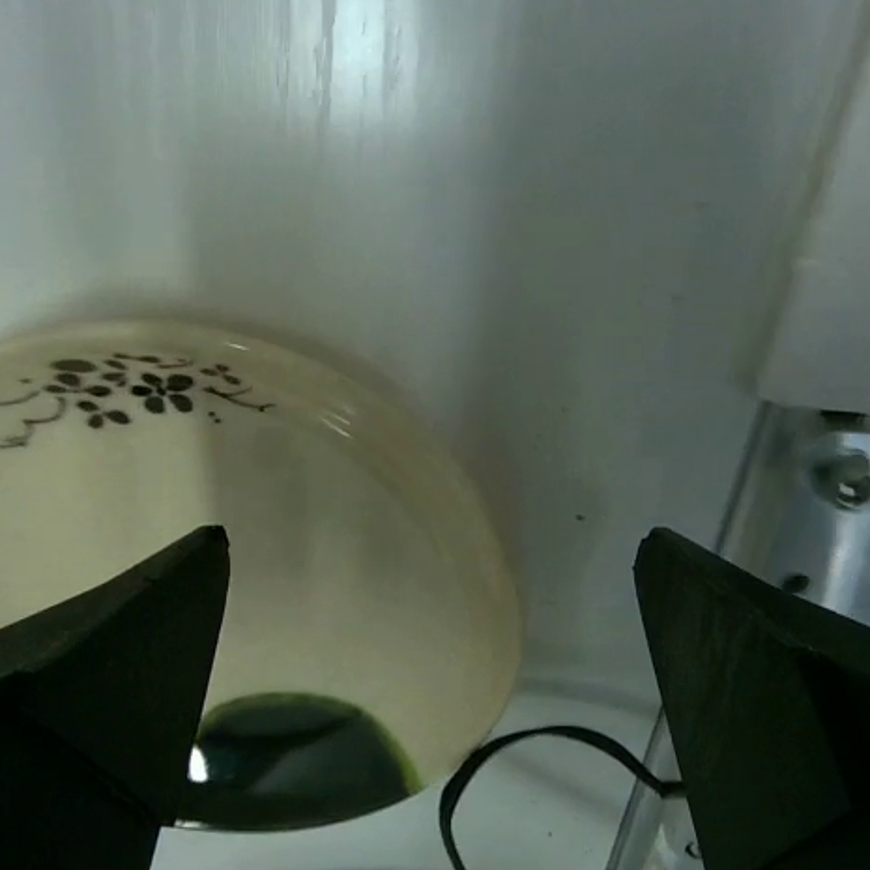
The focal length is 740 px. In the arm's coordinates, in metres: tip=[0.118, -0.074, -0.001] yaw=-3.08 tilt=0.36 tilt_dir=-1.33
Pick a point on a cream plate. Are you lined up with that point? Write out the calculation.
Cream plate: pixel (171, 521)
Going straight down, the gripper lands at: (436, 504)
Gap right in the image ≈ -0.059 m
Gap up in the image ≈ -0.005 m
Image right, in the arm's axes = (cos(yaw), sin(yaw)) = (cos(-3.08), sin(-3.08)) = (-0.998, -0.062)
Image up, in the arm's axes = (-sin(yaw), cos(yaw)) = (0.062, -0.998)
Move = gap right × image right + gap up × image up = -0.059 × (-0.998, -0.062) + (-0.005) × (0.062, -0.998) = (0.059, 0.009) m
New position = tip + move = (0.118, -0.074) + (0.059, 0.009) = (0.177, -0.065) m
Distance to move = √(0.059² + 0.009²) = 0.060 m
Lined up (within 0.02 m)? 0.060 ≥ 0.02, so no
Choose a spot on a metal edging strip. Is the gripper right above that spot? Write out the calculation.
Metal edging strip: pixel (844, 521)
Going straight down, the gripper lands at: (436, 504)
Gap right in the image ≈ 0.083 m
Gap up in the image ≈ 0.003 m
Image right, in the arm's axes = (cos(yaw), sin(yaw)) = (cos(-3.08), sin(-3.08)) = (-0.998, -0.062)
Image up, in the arm's axes = (-sin(yaw), cos(yaw)) = (0.062, -0.998)
Move = gap right × image right + gap up × image up = 0.083 × (-0.998, -0.062) + 0.003 × (0.062, -0.998) = (-0.083, -0.008) m
New position = tip + move = (0.118, -0.074) + (-0.083, -0.008) = (0.035, -0.082) m
Distance to move = √((-0.083)² + (-0.008)²) = 0.083 m
Lined up (within 0.02 m)? 0.083 ≥ 0.02, so no
